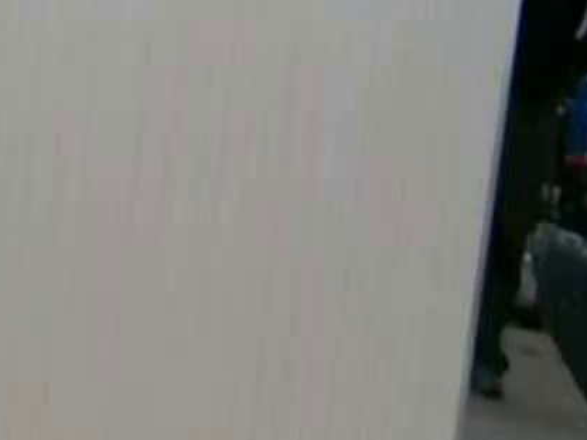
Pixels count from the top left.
[request] What depth would a depth sensor at the camera report for the spot at (160, 133)?
[reply] 110.0 cm
[request] What depth would a depth sensor at the camera report for the spot at (340, 47)?
[reply] 108.4 cm
[request] What depth would a depth sensor at the camera report for the spot at (44, 292)?
[reply] 111.7 cm
